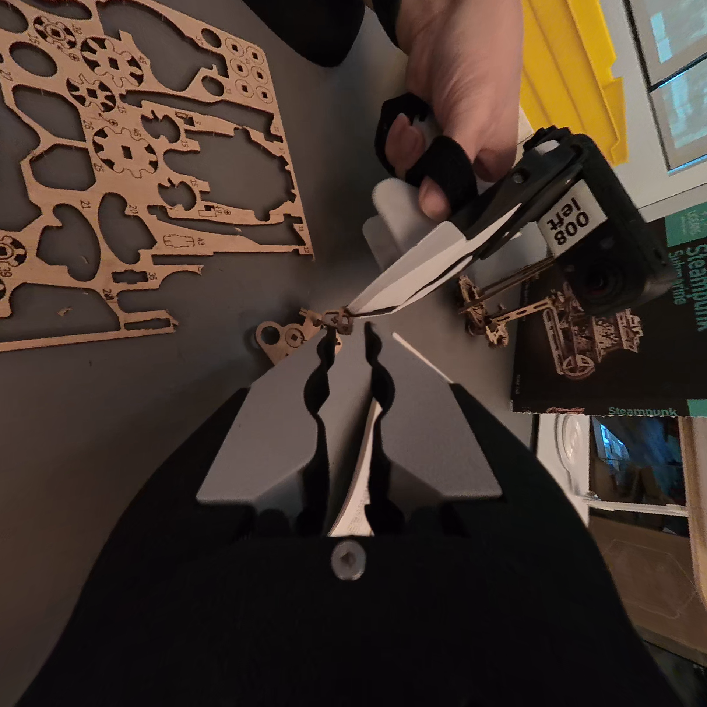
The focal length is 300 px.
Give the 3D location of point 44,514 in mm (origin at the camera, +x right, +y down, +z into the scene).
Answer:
(-111, 58, 107)

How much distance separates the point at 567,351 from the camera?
302 millimetres

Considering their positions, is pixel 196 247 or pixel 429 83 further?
pixel 429 83

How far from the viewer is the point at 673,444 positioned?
11.156 ft

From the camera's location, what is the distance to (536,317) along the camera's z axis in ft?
1.132

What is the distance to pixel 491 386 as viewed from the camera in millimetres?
307

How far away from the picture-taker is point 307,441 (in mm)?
76

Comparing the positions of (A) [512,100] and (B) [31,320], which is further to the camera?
(A) [512,100]

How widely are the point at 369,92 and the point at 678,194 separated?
3589 mm

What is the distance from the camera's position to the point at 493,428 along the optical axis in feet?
0.262

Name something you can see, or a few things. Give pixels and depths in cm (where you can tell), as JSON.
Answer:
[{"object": "ring", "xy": [279, 338]}, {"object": "part-built model", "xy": [486, 321], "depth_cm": 27.9}, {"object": "yellow bin", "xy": [566, 57], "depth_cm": 31.4}, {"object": "dark box", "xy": [612, 325], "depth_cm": 28.1}, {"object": "punched-out wooden sheet", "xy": [153, 191], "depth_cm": 13.8}]

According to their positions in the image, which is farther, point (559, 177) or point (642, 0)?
point (642, 0)

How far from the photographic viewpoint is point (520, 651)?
0.041 m

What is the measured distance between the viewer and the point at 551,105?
0.355 metres

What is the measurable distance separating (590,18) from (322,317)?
0.617 metres

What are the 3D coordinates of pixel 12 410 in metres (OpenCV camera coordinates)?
(-0.121, 0.020, 0.106)

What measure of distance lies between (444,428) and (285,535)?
0.047 metres

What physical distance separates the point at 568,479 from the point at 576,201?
14.07 inches
